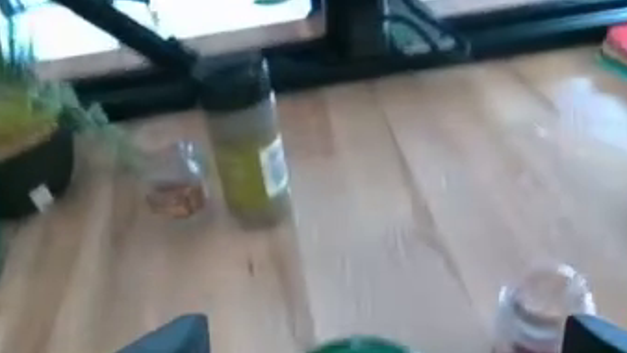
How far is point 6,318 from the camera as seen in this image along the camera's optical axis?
35.3 centimetres

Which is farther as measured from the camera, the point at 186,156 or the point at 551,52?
the point at 551,52

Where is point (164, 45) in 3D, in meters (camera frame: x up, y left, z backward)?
(0.108, 0.124, -0.519)

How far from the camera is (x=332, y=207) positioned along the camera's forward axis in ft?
1.328

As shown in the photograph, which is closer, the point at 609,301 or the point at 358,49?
the point at 609,301

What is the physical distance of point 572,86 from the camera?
503 mm

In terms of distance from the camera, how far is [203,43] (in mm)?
669

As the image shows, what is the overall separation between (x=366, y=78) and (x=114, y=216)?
256 mm

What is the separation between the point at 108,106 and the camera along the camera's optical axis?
54.0 cm

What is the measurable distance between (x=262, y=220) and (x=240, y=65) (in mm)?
98

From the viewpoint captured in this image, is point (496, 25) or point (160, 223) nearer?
point (160, 223)

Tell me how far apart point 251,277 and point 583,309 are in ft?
0.626

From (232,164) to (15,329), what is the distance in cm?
15.8

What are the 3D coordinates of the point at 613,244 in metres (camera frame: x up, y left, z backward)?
(-0.040, -0.175, -0.344)

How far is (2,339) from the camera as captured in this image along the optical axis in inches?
13.37

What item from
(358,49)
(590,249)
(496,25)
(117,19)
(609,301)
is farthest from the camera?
(496,25)

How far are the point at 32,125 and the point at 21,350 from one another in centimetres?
16.7

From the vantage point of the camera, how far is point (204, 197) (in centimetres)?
41.2

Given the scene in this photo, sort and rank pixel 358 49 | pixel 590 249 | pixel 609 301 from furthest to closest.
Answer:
pixel 358 49
pixel 590 249
pixel 609 301

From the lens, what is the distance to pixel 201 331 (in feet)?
0.330

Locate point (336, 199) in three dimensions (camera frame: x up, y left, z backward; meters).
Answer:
(-0.017, -0.016, -0.412)

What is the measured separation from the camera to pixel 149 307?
34.7 cm

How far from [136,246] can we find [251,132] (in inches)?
4.42
